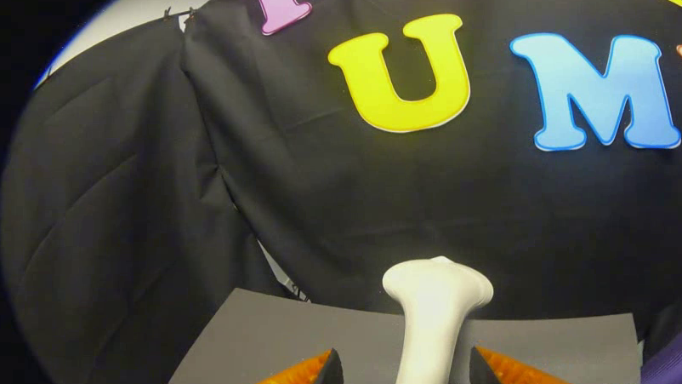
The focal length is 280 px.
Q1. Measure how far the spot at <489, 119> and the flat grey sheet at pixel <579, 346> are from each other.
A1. about 0.507 metres

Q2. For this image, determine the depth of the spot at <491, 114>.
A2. about 0.499 metres

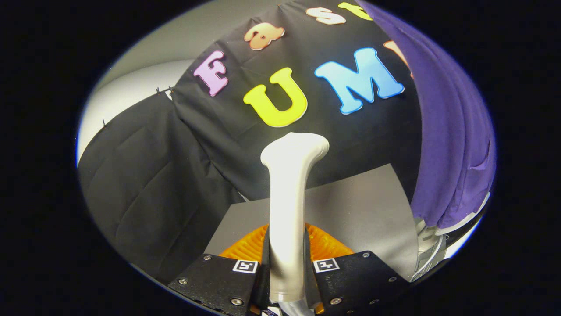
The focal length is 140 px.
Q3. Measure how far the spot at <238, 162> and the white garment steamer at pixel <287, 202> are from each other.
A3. about 0.814 metres

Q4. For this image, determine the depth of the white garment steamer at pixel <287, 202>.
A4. about 0.122 metres

